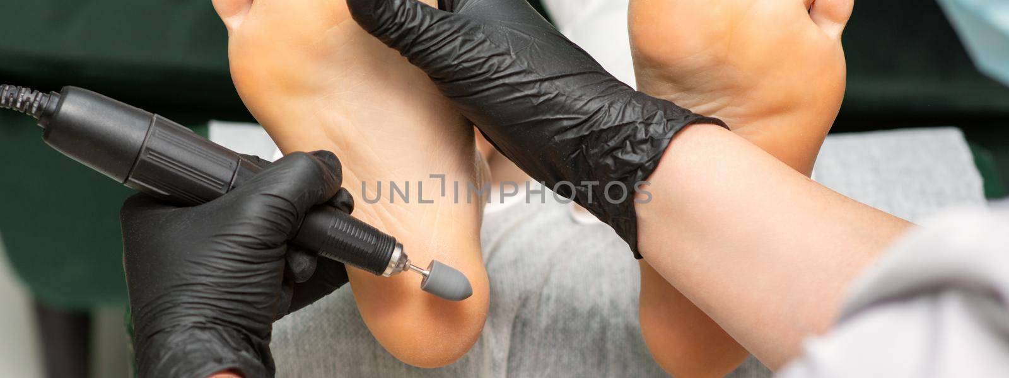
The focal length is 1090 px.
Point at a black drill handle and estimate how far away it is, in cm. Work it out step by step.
Position in the image: (191, 169)
Edge pixels: (48, 111), (391, 256)
Size in the image = sqrt((391 - 48)**2 + (256 - 111)**2) = 372 px
Actual size ~ 14.0 cm
Distance from the camera = focal length * actual size / size in the image = 1090 * 14.0 / 372 = 41.0 cm
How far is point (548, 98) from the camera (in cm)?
44.7
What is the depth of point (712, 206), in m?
0.419
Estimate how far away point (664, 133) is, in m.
0.432
